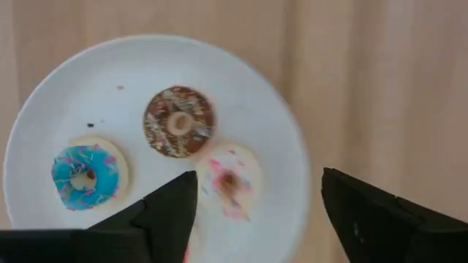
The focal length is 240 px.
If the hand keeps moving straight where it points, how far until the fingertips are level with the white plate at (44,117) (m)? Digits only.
0.057
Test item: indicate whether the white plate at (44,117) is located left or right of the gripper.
left
